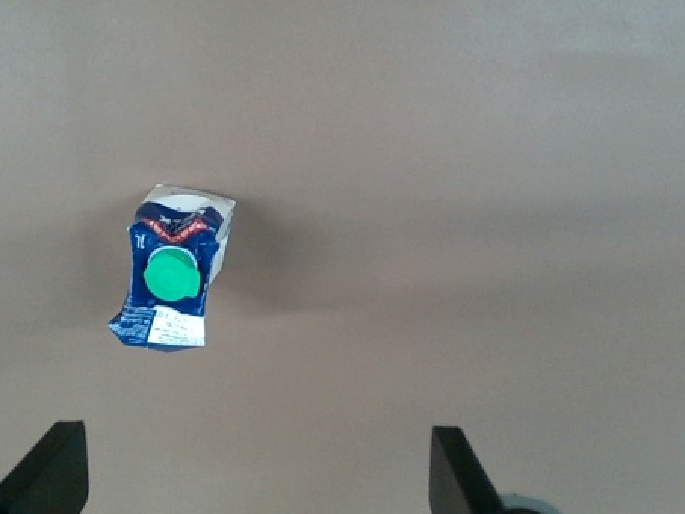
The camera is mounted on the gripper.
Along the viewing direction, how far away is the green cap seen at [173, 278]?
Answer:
14.4in, roughly.
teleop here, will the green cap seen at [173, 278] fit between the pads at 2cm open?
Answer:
no
